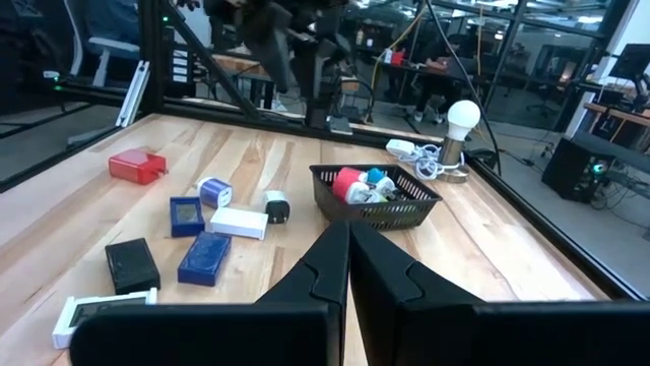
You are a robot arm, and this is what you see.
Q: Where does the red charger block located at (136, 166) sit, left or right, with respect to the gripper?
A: left
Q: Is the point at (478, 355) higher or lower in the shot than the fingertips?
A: lower
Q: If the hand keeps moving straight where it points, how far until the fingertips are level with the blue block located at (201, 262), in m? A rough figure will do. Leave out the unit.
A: 0.17
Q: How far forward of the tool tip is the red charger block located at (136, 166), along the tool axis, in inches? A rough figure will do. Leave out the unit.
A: 13
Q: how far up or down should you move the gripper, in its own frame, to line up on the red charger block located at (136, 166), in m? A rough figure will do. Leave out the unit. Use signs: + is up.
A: -0.08
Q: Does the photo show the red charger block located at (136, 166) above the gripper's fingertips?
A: yes
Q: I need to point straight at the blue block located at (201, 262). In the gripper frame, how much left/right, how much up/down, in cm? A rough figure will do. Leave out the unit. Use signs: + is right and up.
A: -13, -12
